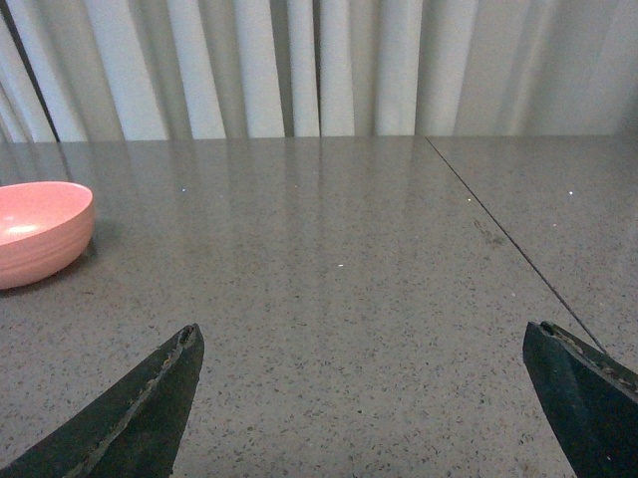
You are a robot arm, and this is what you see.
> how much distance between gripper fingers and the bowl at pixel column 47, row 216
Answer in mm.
About 403 mm
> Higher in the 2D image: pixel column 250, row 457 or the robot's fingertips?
The robot's fingertips
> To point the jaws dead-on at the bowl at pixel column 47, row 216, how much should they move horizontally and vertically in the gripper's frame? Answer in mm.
Left 278 mm and down 102 mm
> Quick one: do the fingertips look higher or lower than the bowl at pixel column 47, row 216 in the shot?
Lower
